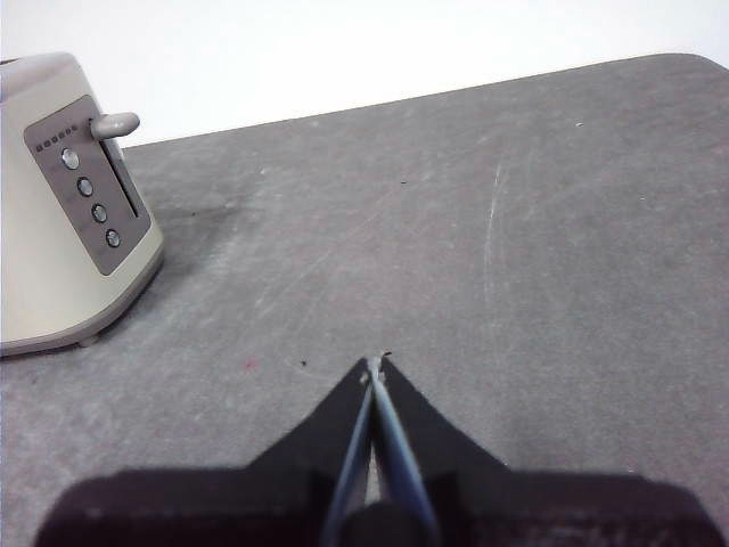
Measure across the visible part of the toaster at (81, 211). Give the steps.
True span: about 19.4 cm
Endpoints: (81, 70), (81, 343)
Apparent span = 343 - 70 = 273 px
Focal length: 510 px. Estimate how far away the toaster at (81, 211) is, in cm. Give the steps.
Distance = focal length * true span / apparent span = 510 * 19.4 / 273 = 36.2 cm
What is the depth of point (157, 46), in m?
0.71
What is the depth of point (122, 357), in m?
0.36
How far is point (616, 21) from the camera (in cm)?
65.9
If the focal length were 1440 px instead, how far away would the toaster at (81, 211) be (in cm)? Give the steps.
Distance = focal length * true span / apparent span = 1440 * 19.4 / 273 = 102.3 cm
